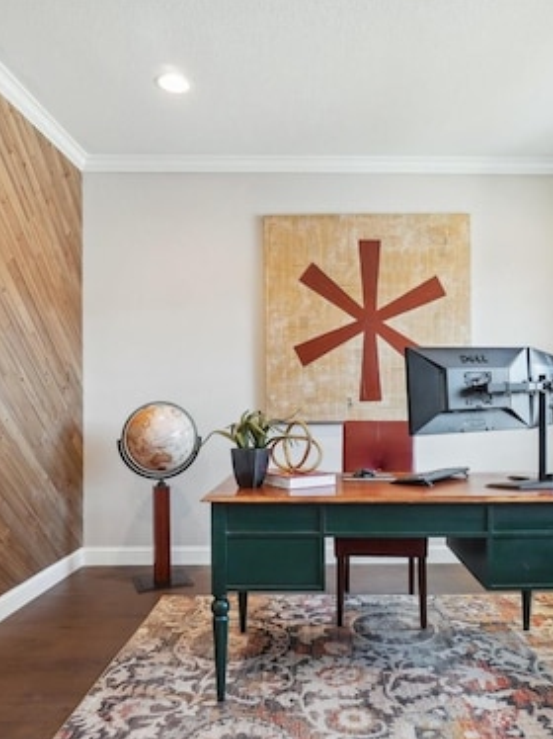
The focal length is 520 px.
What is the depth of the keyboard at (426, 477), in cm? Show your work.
Edge pixels: (392, 482), (468, 472)
Actual size ~ 33.4 cm
Apparent size = sqrt((468 - 392)**2 + (482 - 472)**2) = 77 px
Distance = focal length * actual size / apparent size = 520 * 33.4 / 77 = 225.6 cm
